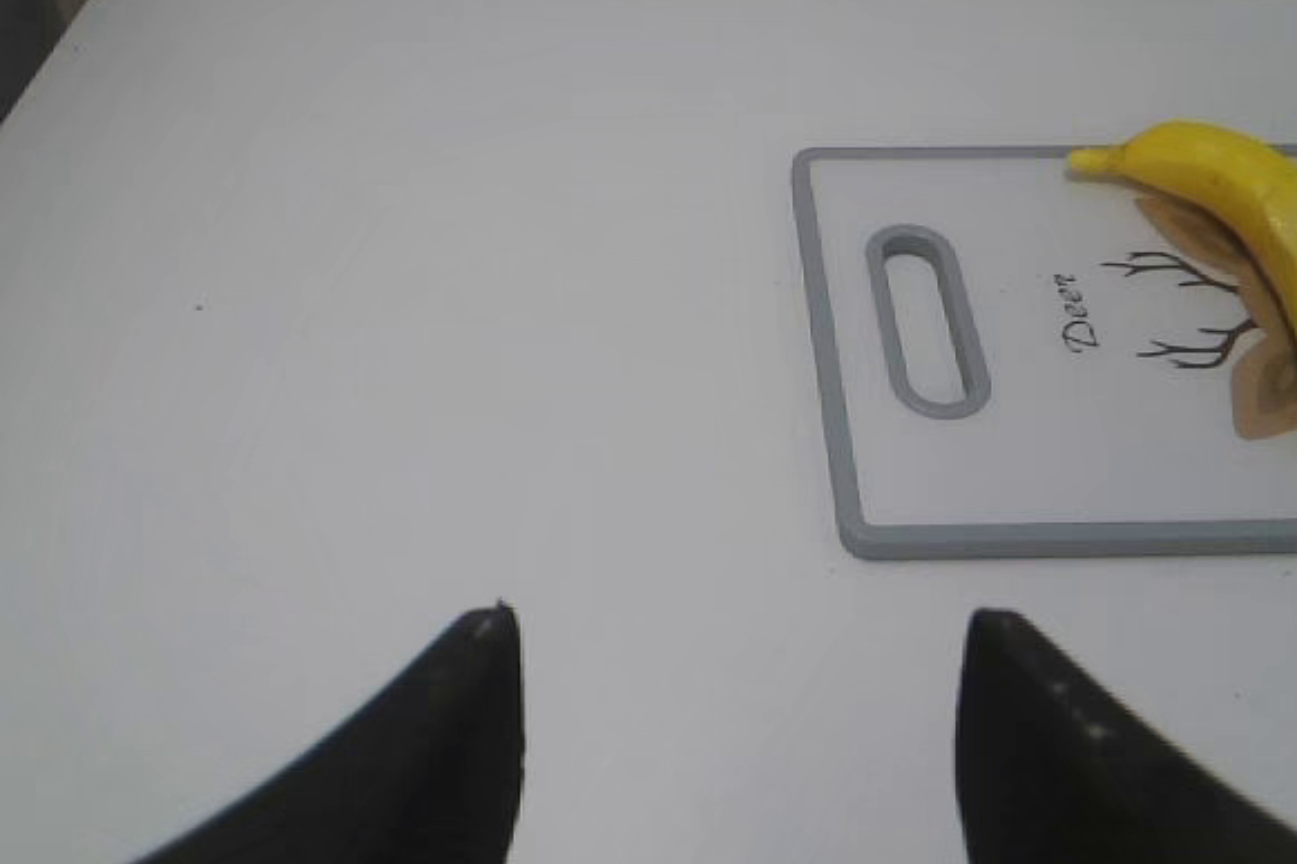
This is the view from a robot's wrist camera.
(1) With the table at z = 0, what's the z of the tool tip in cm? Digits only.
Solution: 22.7
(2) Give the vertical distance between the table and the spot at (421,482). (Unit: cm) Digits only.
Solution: 0.0
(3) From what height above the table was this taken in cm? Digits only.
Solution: 34.0
